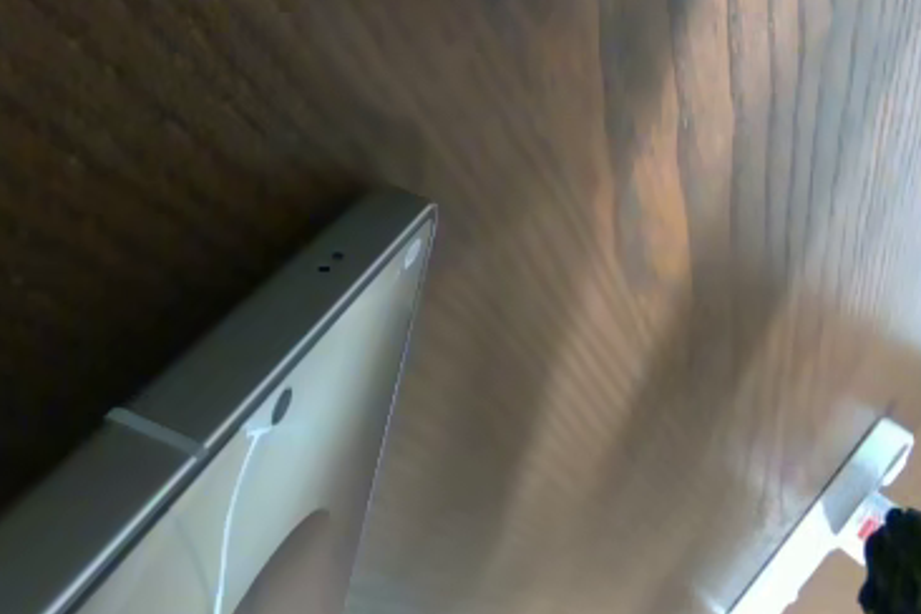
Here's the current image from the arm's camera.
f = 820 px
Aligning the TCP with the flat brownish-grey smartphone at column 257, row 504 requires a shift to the left.
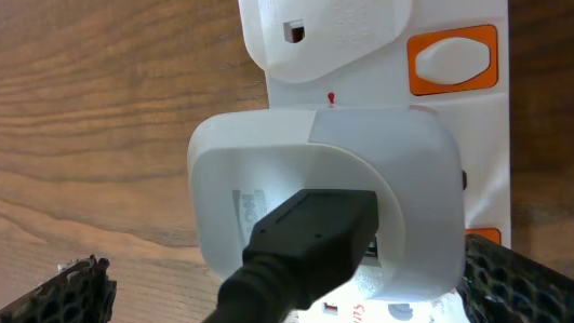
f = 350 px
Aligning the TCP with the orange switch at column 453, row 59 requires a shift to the right.
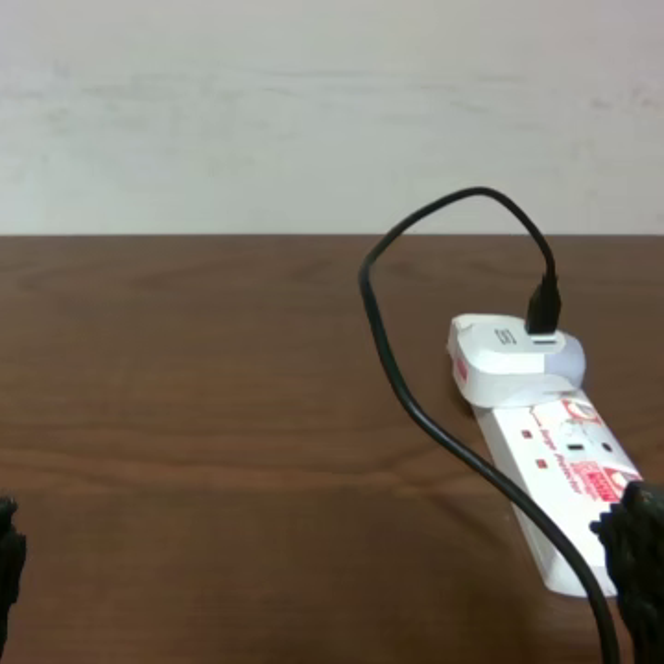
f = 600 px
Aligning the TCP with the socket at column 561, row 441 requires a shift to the right.
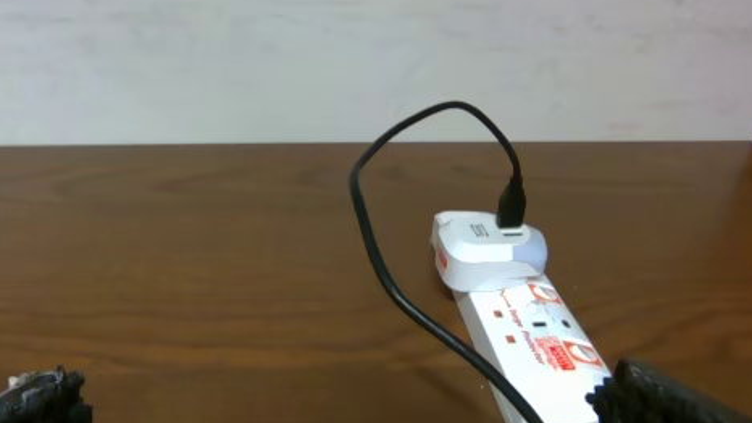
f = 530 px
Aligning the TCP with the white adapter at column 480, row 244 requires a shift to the right.
